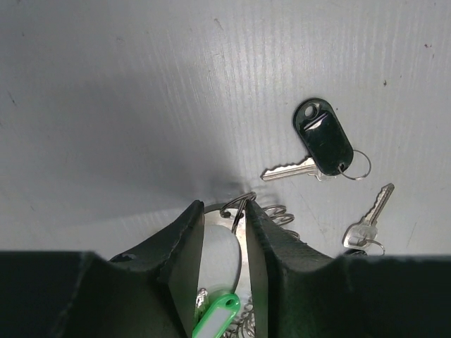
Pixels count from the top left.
* **closer to camera (the black-tagged key at (318, 128) vs the bare silver key at (363, 230)):** The black-tagged key
* **the black-tagged key at (318, 128) est. width:** 2.2 centimetres
* **the green tag distance from lens:** 19.2 centimetres
